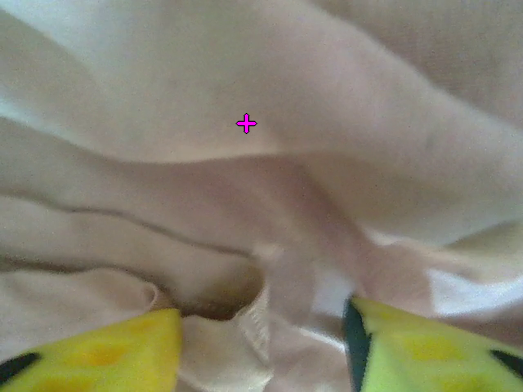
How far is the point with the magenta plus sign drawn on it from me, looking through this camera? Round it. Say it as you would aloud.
Eight centimetres.
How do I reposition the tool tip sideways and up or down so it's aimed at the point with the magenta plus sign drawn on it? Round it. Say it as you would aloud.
Left by zero centimetres; up by five centimetres.
